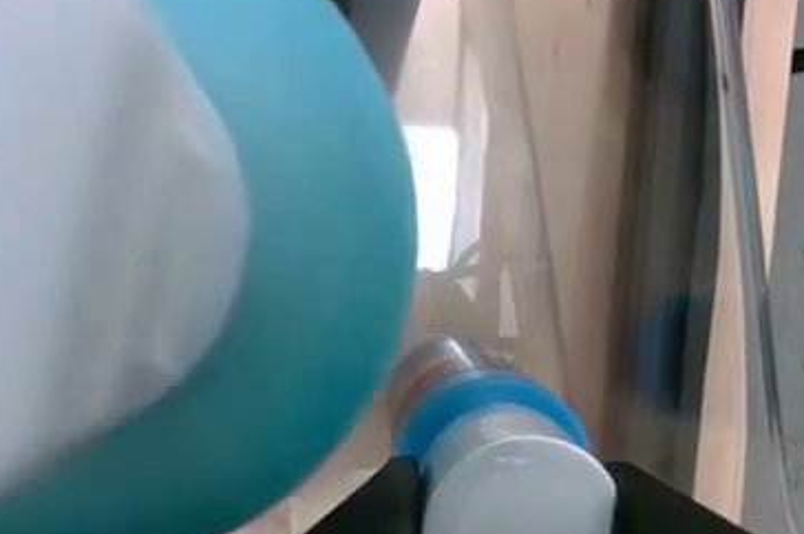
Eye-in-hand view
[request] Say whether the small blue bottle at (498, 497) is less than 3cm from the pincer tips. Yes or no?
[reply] yes
